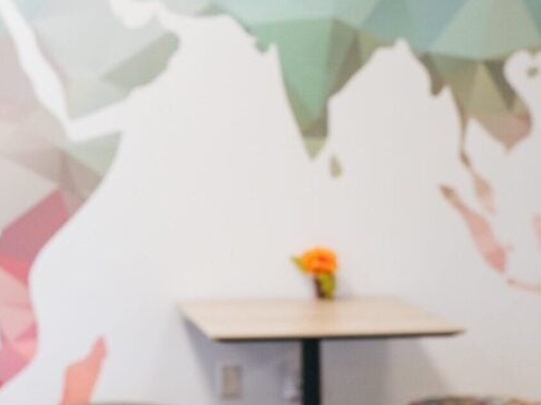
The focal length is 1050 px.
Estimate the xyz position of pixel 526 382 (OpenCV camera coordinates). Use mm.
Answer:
(911, 646, 3981)

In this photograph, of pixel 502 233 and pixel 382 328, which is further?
pixel 502 233

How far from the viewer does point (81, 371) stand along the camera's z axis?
11.8ft

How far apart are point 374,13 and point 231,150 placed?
699 millimetres

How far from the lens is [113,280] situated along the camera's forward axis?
361 centimetres

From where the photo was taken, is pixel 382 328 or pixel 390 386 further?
pixel 390 386

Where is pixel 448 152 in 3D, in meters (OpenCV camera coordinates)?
(0.62, -0.18, 3.85)

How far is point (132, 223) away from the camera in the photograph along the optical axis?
361 centimetres

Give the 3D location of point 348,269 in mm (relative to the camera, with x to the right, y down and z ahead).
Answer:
(270, 234, 3786)

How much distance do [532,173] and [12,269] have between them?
1.88 m

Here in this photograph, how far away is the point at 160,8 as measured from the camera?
11.8ft

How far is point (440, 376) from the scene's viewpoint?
3.91 meters

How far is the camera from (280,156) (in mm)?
3718

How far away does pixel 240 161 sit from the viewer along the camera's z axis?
3.68 meters

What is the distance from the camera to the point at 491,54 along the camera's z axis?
3864 millimetres

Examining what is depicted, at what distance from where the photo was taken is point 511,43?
3.88 meters

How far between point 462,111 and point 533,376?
997 millimetres

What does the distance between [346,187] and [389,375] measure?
70 centimetres

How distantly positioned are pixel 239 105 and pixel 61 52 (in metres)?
0.65

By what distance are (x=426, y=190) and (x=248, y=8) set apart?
908 mm
